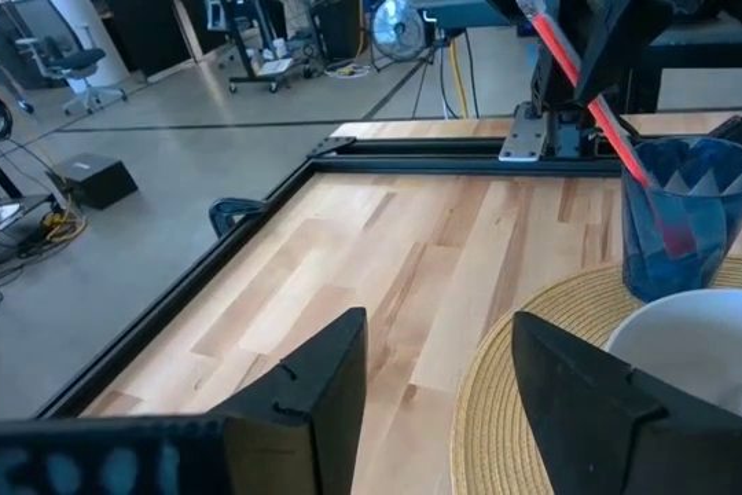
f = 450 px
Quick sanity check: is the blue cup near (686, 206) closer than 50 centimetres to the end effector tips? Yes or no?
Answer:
yes
